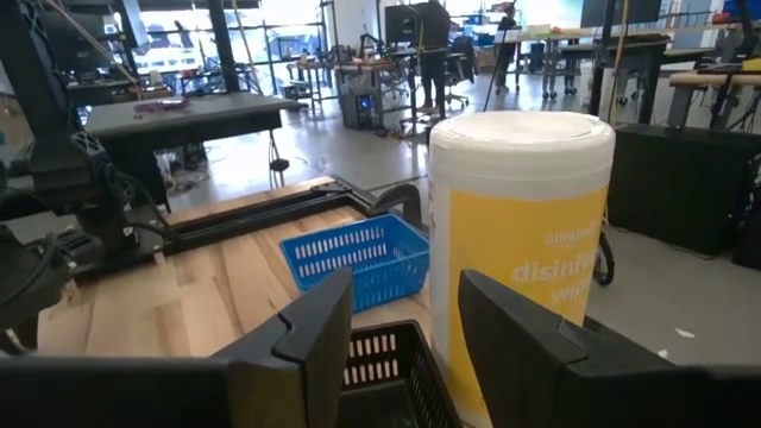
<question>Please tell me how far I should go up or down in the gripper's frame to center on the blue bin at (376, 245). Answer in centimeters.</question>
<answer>Down by 15.9 cm</answer>
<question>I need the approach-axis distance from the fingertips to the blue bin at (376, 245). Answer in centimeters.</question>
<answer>36.9 cm</answer>
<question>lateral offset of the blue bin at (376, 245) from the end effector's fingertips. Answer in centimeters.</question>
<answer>Left by 1.3 cm</answer>
